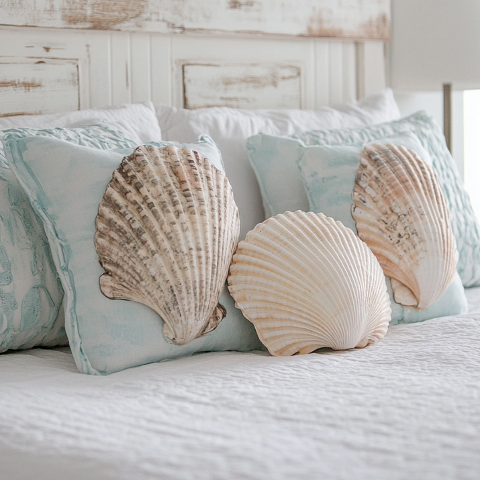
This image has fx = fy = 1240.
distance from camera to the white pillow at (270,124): 279 centimetres.
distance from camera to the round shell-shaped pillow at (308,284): 204 centimetres.
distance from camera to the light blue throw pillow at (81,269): 203 centimetres.
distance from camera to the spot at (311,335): 205 centimetres.
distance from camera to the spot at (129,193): 206 centimetres.
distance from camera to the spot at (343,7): 327 centimetres.
